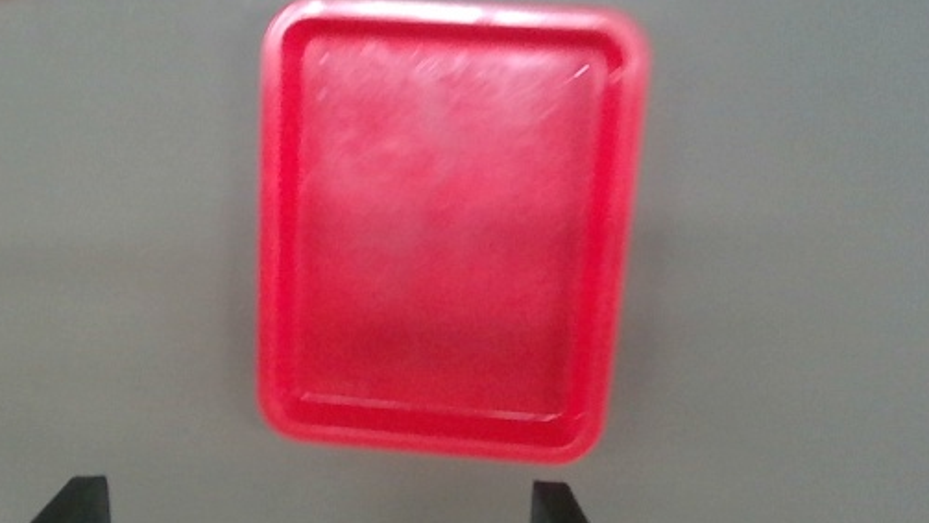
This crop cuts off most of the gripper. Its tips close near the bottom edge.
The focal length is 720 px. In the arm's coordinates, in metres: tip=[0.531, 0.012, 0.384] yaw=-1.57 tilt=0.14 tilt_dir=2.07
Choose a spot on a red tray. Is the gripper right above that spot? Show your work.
Red tray: at (451, 150)
Where the gripper would land: (417, 223)
Offset right in the image ≈ 0.025 m
Offset up in the image ≈ 0.055 m
Image right, in the arm's axes = (cos(yaw), sin(yaw)) = (cos(-1.57), sin(-1.57)) = (0.001, -1.000)
Image up, in the arm's axes = (-sin(yaw), cos(yaw)) = (1.000, 0.001)
Move = offset right * image right + offset up * image up = 0.025 * (0.001, -1.000) + 0.055 * (1.000, 0.001) = (0.055, -0.025) m
Goal = tip + move = (0.531, 0.012) + (0.055, -0.025) = (0.586, -0.013) m
Length of the move = sqrt(0.055^2 + (-0.025)^2) = 0.060 m
Lined up (within 0.02 m)? 0.060 >= 0.02, so no
